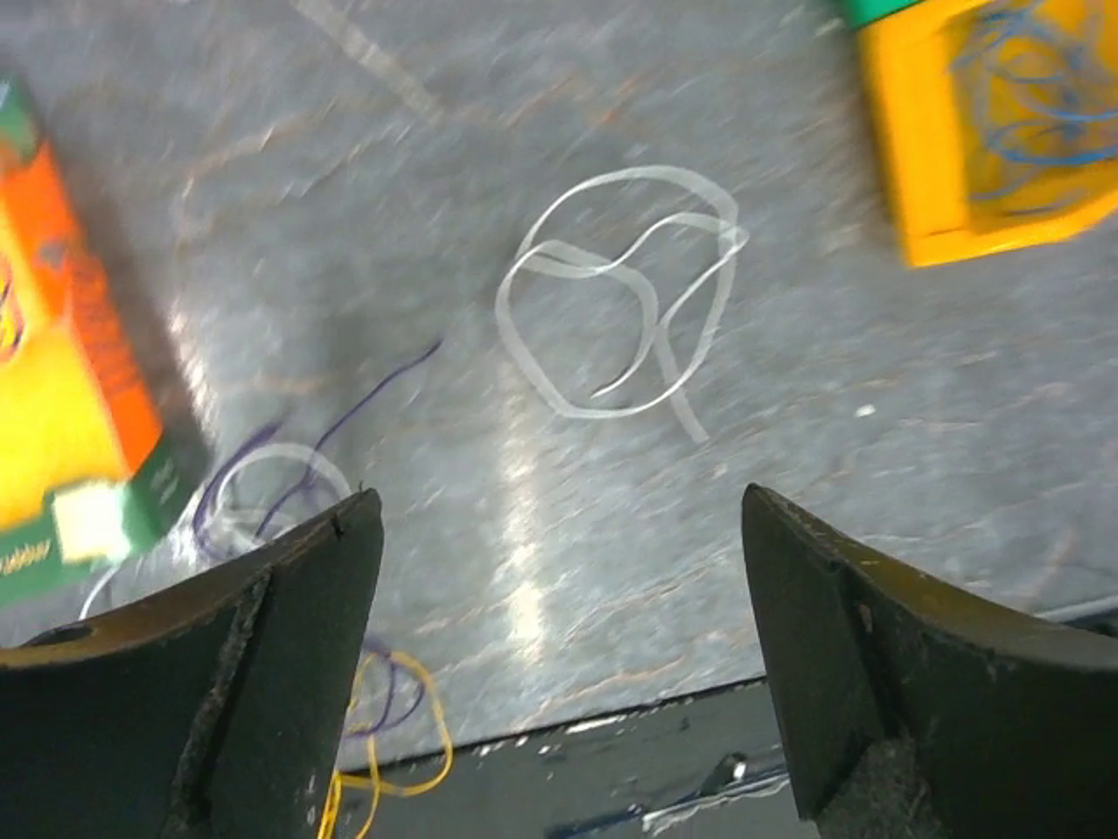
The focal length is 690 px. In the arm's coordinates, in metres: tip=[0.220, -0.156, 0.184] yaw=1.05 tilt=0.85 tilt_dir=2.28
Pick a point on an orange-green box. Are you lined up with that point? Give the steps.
Orange-green box: at (44, 402)
Going straight down, the gripper lands at: (428, 436)
Gap right in the image ≈ -0.123 m
Gap up in the image ≈ 0.021 m
Image right, in the arm's axes = (cos(yaw), sin(yaw)) = (cos(1.05), sin(1.05)) = (0.498, 0.867)
Image up, in the arm's axes = (-sin(yaw), cos(yaw)) = (-0.867, 0.498)
Move = gap right × image right + gap up × image up = -0.123 × (0.498, 0.867) + 0.021 × (-0.867, 0.498) = (-0.079, -0.096) m
New position = tip + move = (0.220, -0.156) + (-0.079, -0.096) = (0.141, -0.252) m
Distance to move = √((-0.079)² + (-0.096)²) = 0.124 m
Lined up (within 0.02 m)? 0.124 ≥ 0.02, so no
